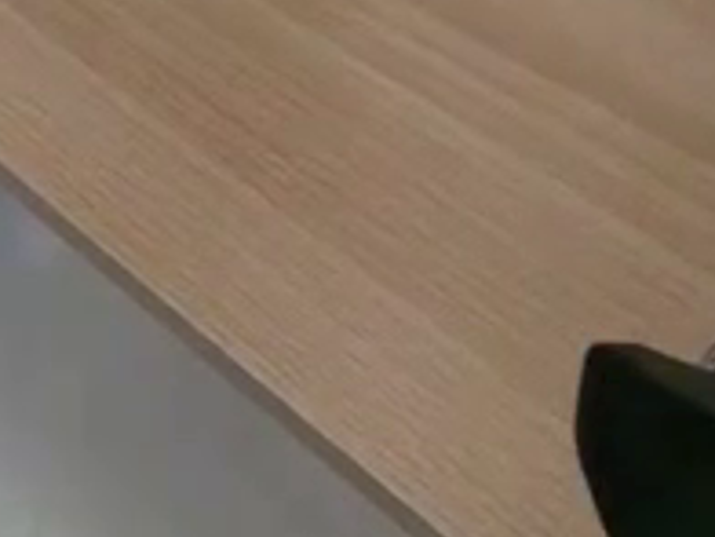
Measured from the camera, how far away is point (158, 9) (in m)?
0.245

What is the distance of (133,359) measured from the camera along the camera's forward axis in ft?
1.195

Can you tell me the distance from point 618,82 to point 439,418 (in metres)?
0.083

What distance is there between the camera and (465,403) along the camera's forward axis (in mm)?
219

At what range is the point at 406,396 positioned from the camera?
217 millimetres

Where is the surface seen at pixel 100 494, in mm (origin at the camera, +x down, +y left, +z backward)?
(67, 75, -344)

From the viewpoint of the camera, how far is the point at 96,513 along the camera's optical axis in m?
0.342

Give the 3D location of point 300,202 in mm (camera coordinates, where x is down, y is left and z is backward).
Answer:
(-13, 11, -230)

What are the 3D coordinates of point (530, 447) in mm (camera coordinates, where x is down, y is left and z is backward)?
(30, -28, -217)

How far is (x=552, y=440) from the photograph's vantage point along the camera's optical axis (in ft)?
0.718

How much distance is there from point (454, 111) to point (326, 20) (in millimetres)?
32

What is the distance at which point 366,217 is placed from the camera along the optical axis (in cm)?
23.2

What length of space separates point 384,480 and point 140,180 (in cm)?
7.1

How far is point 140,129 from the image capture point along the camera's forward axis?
0.231 metres

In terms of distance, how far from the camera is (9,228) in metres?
0.376

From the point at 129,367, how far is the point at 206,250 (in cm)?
15.0
